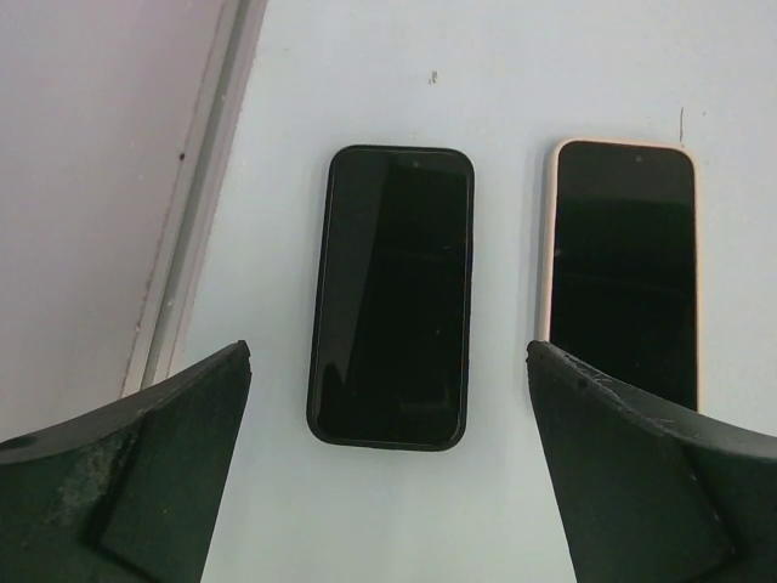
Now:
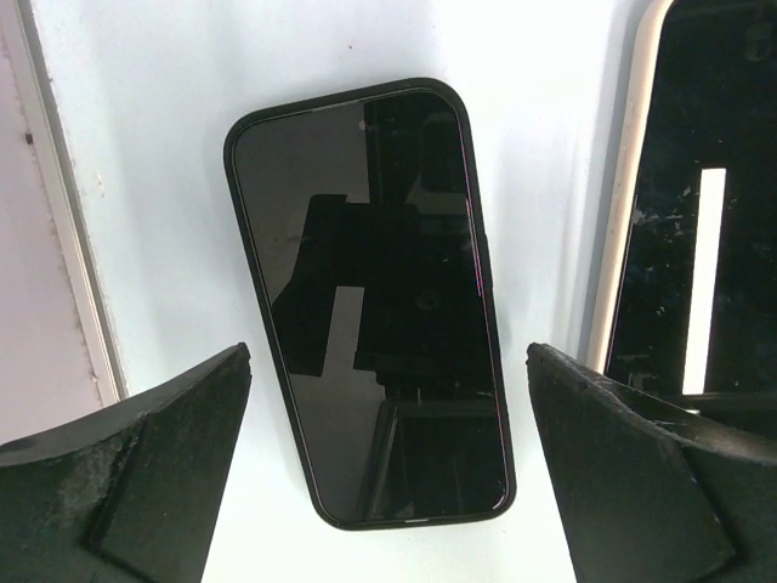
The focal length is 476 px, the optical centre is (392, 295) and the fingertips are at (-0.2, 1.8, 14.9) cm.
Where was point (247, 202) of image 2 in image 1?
[334, 194]
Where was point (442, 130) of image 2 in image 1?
[458, 179]
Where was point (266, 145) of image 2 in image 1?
[357, 163]
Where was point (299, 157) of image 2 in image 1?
[374, 174]
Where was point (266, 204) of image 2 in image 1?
[346, 197]
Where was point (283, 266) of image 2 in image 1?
[344, 239]
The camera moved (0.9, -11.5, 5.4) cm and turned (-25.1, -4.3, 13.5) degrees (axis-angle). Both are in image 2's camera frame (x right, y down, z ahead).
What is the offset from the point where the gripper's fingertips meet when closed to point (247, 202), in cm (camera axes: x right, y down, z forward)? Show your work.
Match in image 1: (334, 194)
Lens distortion: small
Without the rotation = (334, 194) rotated by (25.1, 4.3, -13.5) degrees = (307, -43)
Parallax in y = -43 − 202 = -245 px
Pixels from centre = -43 − 295 = -338 px
Depth = (focal length × move down − pixels from centre × move ahead) / parallax = (476 × (-11.5) − (-338) × 5.4) / (-245) = (-5474 − (-1825.2)) / (-245) = -3648.8 / (-245) = 14.9 cm
Right of the camera = (x − centre x) × depth / focal length = (247 − 392) × 14.9 / 476 = -4.5 cm
Down from the camera = (y − centre y) × depth / focal length = (202 − 295) × 14.9 / 476 = -2.9 cm
Offset = (right, down, depth) − fingertips = (-4.5, -2.9, 14.9) − (-0.2, 1.8, 14.9) = (-4.3, -4.7, 0.0) cm
Would the fingertips close on that exact spot? no
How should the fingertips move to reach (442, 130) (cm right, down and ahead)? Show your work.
Match in image 1: (458, 179)
Lens distortion: small
Without the rotation = (458, 179) rotated by (25.1, 4.3, -13.5) degrees = (451, -112)
Parallax in y = -112 − 130 = -242 px
Pixels from centre = -112 − 295 = -407 px
Depth = (focal length × move down − pixels from centre × move ahead) / parallax = (476 × (-11.5) − (-407) × 5.4) / (-242) = (-5474 − (-2197.8)) / (-242) = -3276.2 / (-242) = 13.5 cm
Right of the camera = (x − centre x) × depth / focal length = (442 − 392) × 13.5 / 476 = 1.4 cm
Down from the camera = (y − centre y) × depth / focal length = (130 − 295) × 13.5 / 476 = -4.7 cm
Offset = (right, down, depth) − fingertips = (1.4, -4.7, 13.5) − (-0.2, 1.8, 14.9) = (1.6, -6.5, -1.4) cm
Would the fingertips close on that exact spot? no
